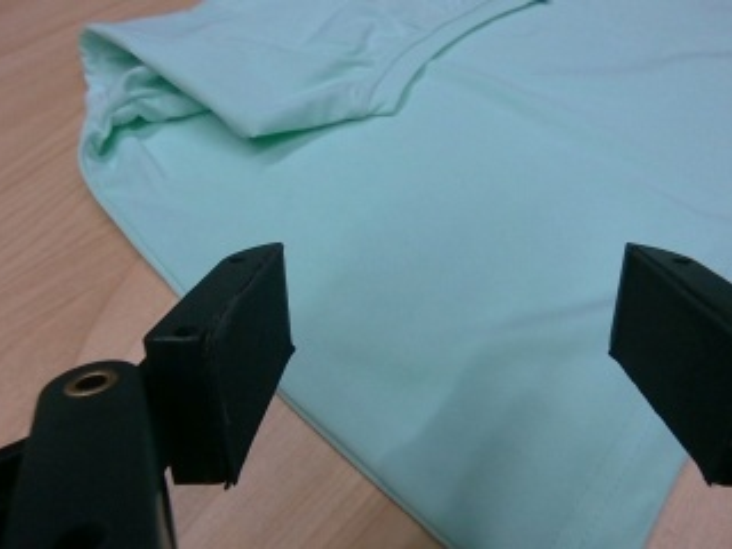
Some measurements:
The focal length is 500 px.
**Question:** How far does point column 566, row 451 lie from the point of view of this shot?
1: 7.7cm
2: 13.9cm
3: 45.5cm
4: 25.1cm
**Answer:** 2

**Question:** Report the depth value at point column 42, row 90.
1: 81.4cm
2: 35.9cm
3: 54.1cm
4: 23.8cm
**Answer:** 4

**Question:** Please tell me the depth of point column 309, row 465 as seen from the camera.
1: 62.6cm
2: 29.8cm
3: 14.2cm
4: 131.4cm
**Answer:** 3

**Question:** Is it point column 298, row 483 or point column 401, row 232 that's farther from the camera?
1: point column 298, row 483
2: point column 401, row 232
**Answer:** 2

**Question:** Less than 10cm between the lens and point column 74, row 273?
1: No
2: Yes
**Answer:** 1

